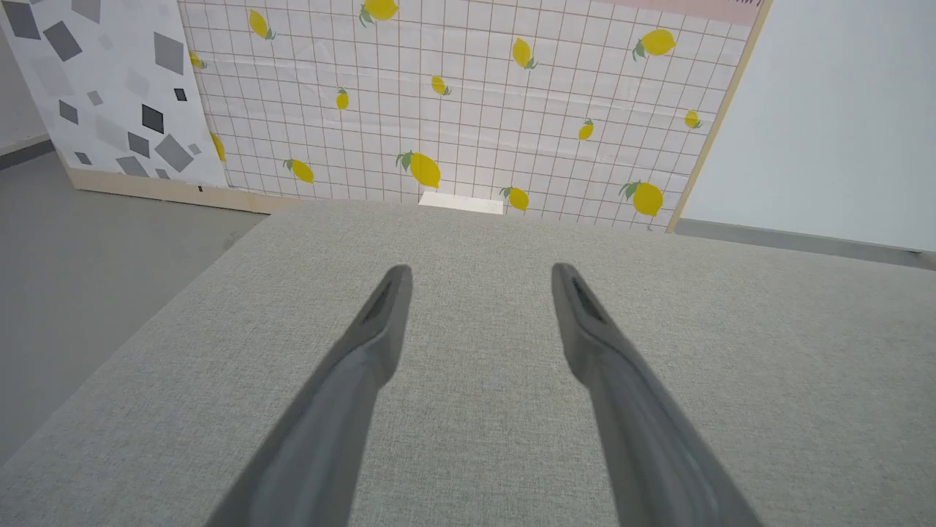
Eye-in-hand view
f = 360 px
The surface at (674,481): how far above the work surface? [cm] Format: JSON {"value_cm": 15.3}
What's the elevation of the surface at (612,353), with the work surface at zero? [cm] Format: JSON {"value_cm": 15.1}
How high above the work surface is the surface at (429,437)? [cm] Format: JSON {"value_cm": 0.0}
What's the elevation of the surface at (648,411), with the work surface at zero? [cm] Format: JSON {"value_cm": 15.2}
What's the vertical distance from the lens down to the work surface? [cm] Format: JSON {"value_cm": 20.8}
